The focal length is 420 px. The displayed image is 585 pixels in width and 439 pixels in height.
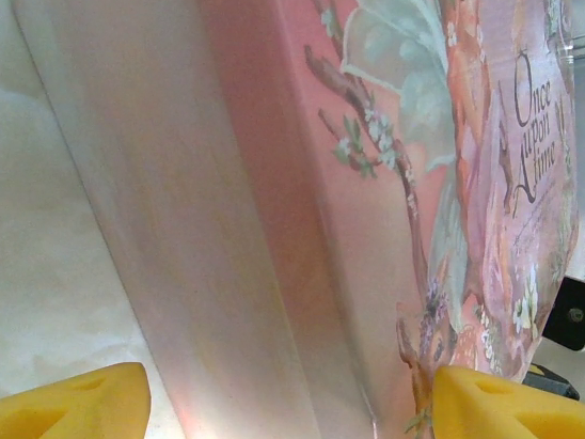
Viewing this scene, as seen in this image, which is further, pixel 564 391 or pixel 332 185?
pixel 564 391

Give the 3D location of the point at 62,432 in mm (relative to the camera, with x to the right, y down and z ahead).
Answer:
(-35, 32, 62)

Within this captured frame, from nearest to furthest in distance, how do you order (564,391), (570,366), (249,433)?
(249,433), (564,391), (570,366)

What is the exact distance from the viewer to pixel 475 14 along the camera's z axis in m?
0.111

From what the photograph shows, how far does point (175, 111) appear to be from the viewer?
0.074 meters

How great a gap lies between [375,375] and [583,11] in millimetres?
800

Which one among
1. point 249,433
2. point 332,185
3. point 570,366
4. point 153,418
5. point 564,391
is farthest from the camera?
point 570,366

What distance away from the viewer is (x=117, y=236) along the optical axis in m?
0.115

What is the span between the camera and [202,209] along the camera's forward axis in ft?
0.265

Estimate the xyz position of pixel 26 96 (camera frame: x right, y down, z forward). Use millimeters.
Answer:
(-69, -32, 108)

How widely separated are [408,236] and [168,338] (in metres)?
0.078

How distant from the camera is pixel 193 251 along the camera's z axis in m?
0.090

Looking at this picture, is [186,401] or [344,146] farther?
[186,401]

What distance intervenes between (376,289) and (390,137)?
1.08 inches

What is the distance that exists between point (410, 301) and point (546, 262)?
0.139 meters

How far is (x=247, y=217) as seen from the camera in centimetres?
7.3

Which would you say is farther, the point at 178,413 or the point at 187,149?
the point at 178,413

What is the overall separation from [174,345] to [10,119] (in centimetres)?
7.4

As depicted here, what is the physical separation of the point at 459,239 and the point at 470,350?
3.3 centimetres

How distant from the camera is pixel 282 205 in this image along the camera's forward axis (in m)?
0.067

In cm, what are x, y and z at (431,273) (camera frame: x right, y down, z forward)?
(3.0, 1.2, 9.1)

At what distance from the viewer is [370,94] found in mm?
71

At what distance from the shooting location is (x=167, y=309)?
114 mm
